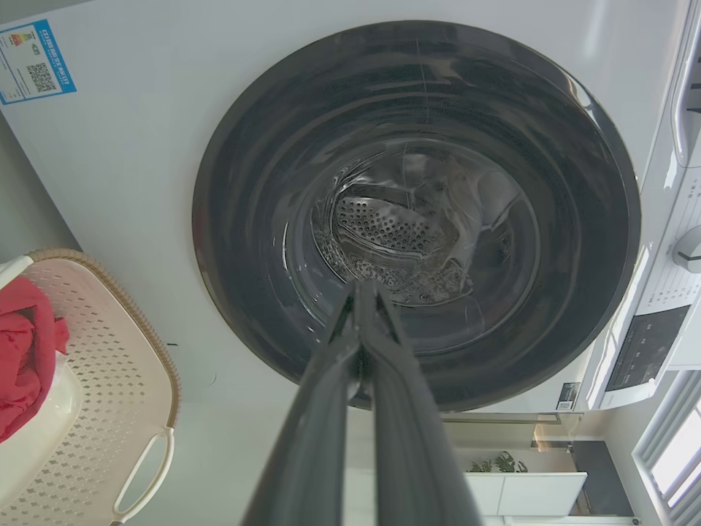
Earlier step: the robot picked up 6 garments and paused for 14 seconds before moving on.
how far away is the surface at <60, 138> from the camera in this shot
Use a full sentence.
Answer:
The camera sees the surface at <60, 138> at a depth of 40.3 centimetres.
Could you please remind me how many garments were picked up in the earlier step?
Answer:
6 garments
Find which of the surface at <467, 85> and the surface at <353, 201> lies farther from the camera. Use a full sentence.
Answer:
For the surface at <467, 85> versus the surface at <353, 201>, the deeper object is the surface at <353, 201>.
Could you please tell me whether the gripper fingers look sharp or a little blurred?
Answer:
A little blurred
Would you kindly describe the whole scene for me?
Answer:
The camera looks past two dark gripper fingers at the round door of a white front-loading washing machine, with the view tilted sideways. A pale perforated laundry basket holding red fabric sits at the lower left. Part of the room, with a window and some green leaves, is visible at the lower right.
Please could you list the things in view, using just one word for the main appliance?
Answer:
Washer
